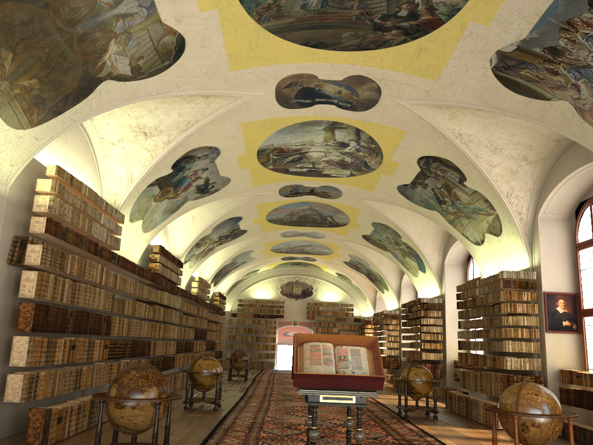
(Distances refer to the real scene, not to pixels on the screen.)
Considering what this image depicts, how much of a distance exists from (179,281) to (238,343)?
17.5 m

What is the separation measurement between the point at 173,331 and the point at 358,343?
13.3 meters

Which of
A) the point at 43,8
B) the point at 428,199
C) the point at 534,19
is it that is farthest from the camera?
the point at 428,199

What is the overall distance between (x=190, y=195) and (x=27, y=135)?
795cm

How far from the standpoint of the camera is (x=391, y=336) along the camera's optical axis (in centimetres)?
2802

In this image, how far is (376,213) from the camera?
20395mm

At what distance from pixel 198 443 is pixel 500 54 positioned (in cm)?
874

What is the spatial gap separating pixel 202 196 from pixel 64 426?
30.7 feet

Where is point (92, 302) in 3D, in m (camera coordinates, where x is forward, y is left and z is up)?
(11.18, 4.43, -1.51)

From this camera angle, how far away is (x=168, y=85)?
1018 centimetres

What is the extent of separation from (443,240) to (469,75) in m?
11.5

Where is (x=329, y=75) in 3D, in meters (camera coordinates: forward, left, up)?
(11.06, -0.70, 3.39)

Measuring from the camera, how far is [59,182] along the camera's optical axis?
960cm

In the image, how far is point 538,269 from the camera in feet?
42.9

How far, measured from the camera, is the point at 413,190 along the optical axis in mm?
16474

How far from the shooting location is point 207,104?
11.7 metres

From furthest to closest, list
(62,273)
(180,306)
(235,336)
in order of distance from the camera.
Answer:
(235,336) > (180,306) > (62,273)

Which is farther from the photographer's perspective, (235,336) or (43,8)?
(235,336)

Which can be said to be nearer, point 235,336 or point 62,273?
point 62,273

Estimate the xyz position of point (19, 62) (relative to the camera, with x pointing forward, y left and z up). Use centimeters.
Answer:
(736, 397, 243)

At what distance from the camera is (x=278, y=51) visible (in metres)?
10.1

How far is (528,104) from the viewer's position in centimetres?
984

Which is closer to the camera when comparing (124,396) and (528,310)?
(124,396)
